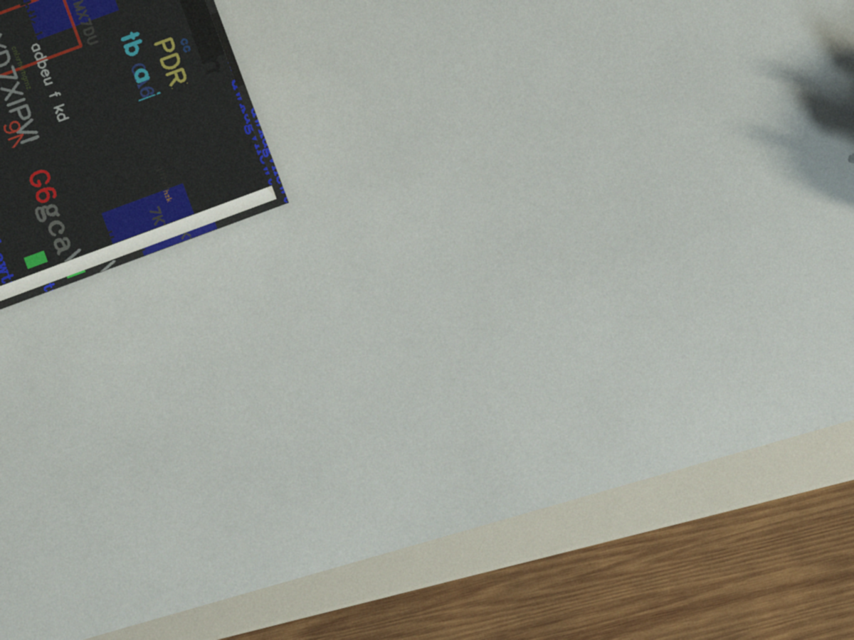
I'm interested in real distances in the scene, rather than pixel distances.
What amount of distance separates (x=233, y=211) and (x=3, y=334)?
0.171ft

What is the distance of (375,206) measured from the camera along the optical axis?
353mm

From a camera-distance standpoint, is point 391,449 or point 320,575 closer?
point 391,449

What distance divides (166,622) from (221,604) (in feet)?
0.10

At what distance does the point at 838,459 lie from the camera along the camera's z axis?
90.5 centimetres

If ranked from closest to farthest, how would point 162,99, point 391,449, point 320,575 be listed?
1. point 162,99
2. point 391,449
3. point 320,575

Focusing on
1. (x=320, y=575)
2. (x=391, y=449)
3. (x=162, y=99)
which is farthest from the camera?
(x=320, y=575)

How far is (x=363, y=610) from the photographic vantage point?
176.8 centimetres

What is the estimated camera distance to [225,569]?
1.153ft

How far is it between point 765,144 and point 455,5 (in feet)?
0.22

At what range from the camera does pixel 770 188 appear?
0.35 metres

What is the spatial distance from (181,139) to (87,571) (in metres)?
0.09

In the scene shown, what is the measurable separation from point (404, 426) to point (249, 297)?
0.130 ft

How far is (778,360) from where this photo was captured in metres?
0.35

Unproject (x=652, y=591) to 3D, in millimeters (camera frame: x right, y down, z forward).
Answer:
(222, 268, 1769)

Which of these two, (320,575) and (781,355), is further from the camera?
(320,575)

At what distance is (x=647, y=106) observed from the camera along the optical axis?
0.35 meters

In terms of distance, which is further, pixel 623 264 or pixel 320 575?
pixel 320 575

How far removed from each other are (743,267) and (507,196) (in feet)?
0.16

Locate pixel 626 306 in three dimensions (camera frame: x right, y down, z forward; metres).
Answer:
(0.039, -0.003, 0.353)

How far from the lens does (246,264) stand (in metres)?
0.35

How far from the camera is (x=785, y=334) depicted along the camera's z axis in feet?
1.16

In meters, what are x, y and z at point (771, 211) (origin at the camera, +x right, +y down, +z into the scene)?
(0.068, -0.021, 0.353)
